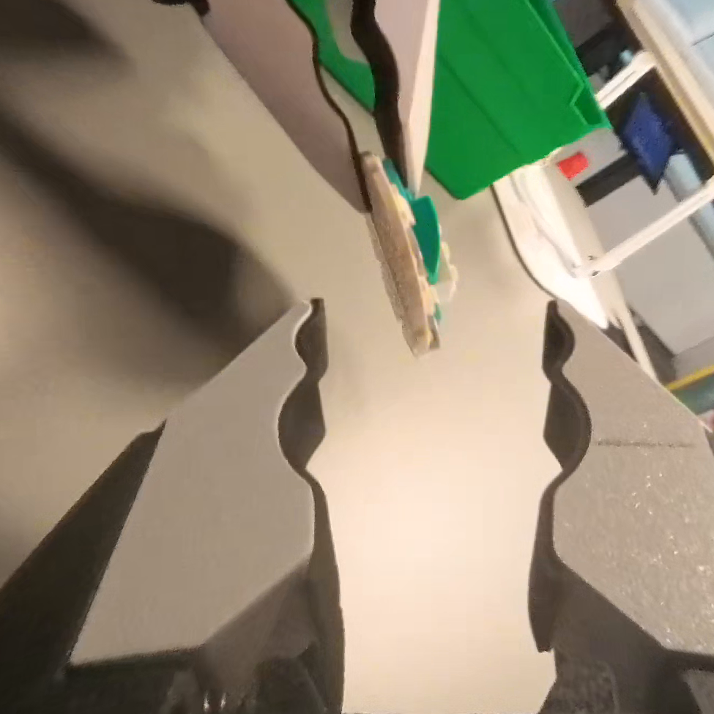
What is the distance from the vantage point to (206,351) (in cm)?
17.2

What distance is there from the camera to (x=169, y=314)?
6.66 inches

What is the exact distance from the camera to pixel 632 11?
1.536ft

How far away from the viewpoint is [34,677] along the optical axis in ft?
0.217

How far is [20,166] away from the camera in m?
0.158

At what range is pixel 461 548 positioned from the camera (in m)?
0.213

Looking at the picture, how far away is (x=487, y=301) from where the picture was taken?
34.3 cm
